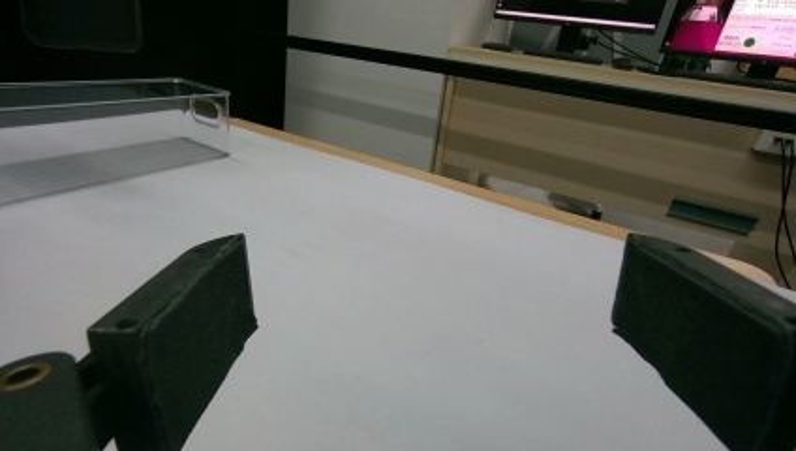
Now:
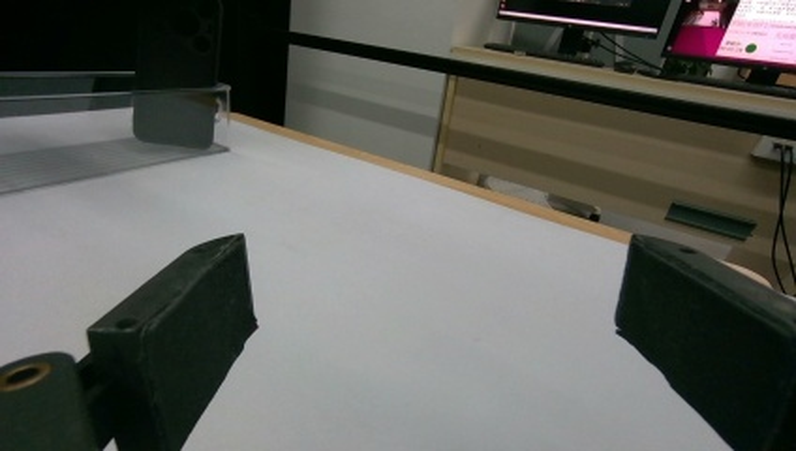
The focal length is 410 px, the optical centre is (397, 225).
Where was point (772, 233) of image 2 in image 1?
[775, 228]
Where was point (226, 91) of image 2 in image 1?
[225, 96]
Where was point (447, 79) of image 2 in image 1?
[446, 80]
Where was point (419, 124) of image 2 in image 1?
[419, 126]
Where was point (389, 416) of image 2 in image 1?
[393, 419]
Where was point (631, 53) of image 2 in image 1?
[629, 49]
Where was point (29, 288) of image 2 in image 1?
[32, 298]
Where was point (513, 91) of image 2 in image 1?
[512, 90]
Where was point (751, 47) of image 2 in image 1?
[750, 42]
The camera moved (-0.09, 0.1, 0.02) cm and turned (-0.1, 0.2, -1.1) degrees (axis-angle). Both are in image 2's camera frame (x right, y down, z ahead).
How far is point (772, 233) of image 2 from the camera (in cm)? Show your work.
Match in image 1: (775, 228)
Lens distortion: small
Without the rotation = (775, 228) rotated by (0.1, -0.2, 1.1) degrees = (772, 234)
Shift in y = 234 - 233 = 1 px, too small to triangulate
Depth by eye: about 114.6 cm
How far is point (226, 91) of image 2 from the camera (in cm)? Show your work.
Match in image 1: (225, 96)
Lens distortion: small
Without the rotation = (225, 96) rotated by (0.1, -0.2, 1.1) degrees = (226, 92)
Shift in y = 92 - 91 = 1 px, too small to triangulate
Depth by eye: about 45.8 cm
